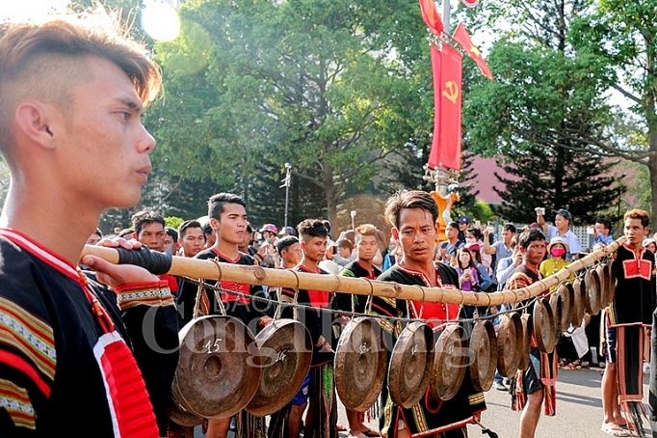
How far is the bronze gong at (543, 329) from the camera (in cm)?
437.5
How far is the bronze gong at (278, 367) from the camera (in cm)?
252.9
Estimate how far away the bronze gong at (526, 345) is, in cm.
413.7
